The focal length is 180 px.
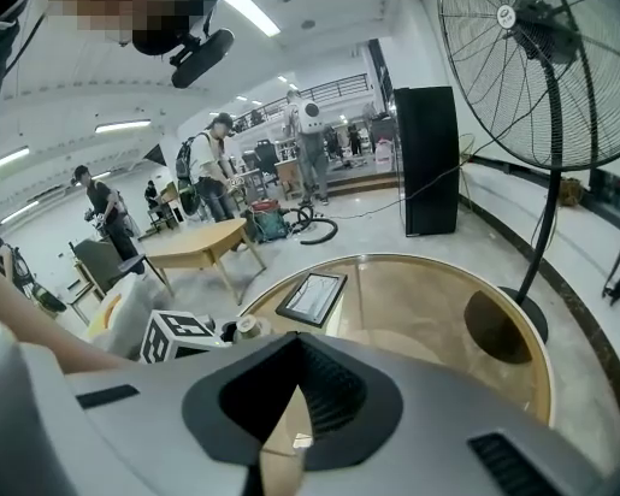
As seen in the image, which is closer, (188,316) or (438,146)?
(188,316)

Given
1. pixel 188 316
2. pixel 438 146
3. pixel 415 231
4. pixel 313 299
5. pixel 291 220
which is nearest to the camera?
pixel 188 316

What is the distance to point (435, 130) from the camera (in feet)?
3.084

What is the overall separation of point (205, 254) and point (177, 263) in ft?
1.044

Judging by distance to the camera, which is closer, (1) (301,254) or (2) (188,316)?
(2) (188,316)

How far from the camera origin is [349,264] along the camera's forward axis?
518 mm

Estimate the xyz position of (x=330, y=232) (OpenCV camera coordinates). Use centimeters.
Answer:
(20.0, -14.6, 175.6)

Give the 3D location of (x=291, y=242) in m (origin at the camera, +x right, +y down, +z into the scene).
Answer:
(-0.184, -0.056, 1.853)

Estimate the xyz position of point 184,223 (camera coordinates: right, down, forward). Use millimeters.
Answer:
(-3549, -696, 4502)

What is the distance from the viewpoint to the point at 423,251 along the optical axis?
1213 millimetres

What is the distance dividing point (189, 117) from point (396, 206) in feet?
16.986

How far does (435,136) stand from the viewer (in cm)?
96.1

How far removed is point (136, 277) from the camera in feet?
3.485

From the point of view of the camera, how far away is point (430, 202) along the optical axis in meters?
1.212

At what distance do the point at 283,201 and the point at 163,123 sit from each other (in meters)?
3.792

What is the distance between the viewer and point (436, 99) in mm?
830

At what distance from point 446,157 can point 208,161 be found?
198.9 cm

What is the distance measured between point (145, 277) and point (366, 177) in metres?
3.898

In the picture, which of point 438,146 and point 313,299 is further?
point 438,146

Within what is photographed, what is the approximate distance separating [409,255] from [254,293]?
3.560ft

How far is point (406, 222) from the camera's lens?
53.68 inches

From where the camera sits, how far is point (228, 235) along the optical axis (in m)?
1.057

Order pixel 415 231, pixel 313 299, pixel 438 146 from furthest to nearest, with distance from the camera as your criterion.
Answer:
pixel 415 231 > pixel 438 146 > pixel 313 299
